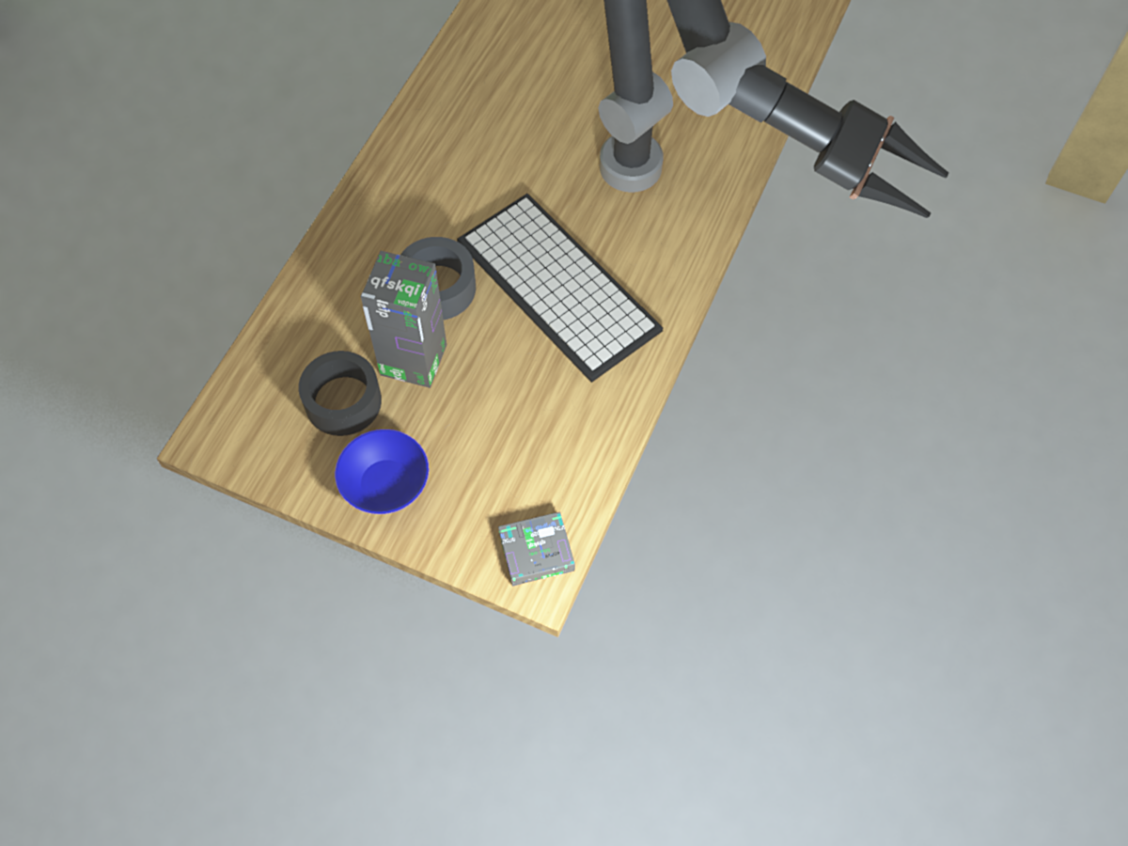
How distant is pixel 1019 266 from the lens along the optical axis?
102.58 inches

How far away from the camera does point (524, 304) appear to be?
172.5 centimetres

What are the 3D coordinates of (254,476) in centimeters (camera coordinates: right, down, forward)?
(-40.4, 6.9, 161.5)

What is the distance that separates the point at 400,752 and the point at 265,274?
1047 mm

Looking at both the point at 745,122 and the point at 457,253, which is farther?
the point at 745,122

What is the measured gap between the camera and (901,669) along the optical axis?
2.20 m

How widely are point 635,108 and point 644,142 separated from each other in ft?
0.26

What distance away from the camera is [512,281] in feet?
5.70

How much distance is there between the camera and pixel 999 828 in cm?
207.7

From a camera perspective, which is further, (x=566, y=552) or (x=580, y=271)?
(x=580, y=271)

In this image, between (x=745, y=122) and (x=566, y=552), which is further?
(x=745, y=122)

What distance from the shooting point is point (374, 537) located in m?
1.58

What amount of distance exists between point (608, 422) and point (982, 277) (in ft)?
4.20

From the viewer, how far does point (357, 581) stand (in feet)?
7.45

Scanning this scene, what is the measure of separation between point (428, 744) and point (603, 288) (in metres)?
0.89

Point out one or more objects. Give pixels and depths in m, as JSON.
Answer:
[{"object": "bowl", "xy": [382, 471], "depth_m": 1.615}]

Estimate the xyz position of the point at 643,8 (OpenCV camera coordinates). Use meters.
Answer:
(0.102, -0.530, 1.584)

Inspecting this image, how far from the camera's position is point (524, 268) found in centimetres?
174.9
